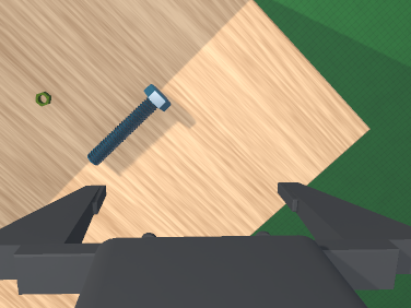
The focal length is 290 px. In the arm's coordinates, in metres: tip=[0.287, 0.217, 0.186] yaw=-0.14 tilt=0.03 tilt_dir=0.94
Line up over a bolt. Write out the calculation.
Bolt: at (129, 124)
Where the gripper would land: (178, 124)
Error right in the image ~ -0.047 m
Error up in the image ~ 0.005 m
Image right, in the arm's axes = (cos(yaw), sin(yaw)) = (cos(-0.14), sin(-0.14)) = (0.990, -0.140)
Image up, in the arm's axes = (-sin(yaw), cos(yaw)) = (0.140, 0.990)
Move = error right * image right + error up * image up = -0.047 * (0.990, -0.140) + 0.005 * (0.140, 0.990) = (-0.046, 0.012) m
New position = tip + move = (0.287, 0.217) + (-0.046, 0.012) = (0.241, 0.229) m
Length of the move = sqrt((-0.046)**2 + 0.012**2) = 0.048 m
Lined up to begin with (within 0.02 m)? 0.048 >= 0.02, so no
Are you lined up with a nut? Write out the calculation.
Nut: at (47, 98)
Where the gripper would land: (178, 124)
Error right in the image ~ -0.128 m
Error up in the image ~ 0.030 m
Image right, in the arm's axes = (cos(yaw), sin(yaw)) = (cos(-0.14), sin(-0.14)) = (0.990, -0.140)
Image up, in the arm's axes = (-sin(yaw), cos(yaw)) = (0.140, 0.990)
Move = error right * image right + error up * image up = -0.128 * (0.990, -0.140) + 0.030 * (0.140, 0.990) = (-0.123, 0.048) m
New position = tip + move = (0.287, 0.217) + (-0.123, 0.048) = (0.164, 0.265) m
Length of the move = sqrt((-0.123)**2 + 0.048**2) = 0.132 m
Lined up (within 0.02 m)? 0.132 >= 0.02, so no
